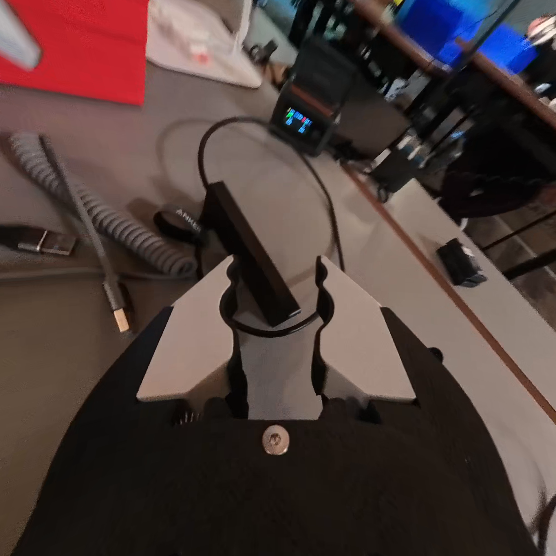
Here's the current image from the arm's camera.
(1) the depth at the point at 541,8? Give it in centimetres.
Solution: Depth: 211.8 centimetres.
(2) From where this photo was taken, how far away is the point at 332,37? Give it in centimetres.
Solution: Roughly 174.3 centimetres.
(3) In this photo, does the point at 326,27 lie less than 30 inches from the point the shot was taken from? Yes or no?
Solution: no
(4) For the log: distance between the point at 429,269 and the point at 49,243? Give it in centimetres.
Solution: My estimate is 35.4 centimetres.
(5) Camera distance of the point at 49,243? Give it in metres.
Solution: It's about 0.131 metres away.
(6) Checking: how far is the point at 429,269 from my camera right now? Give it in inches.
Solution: Looks like 11.4 inches.
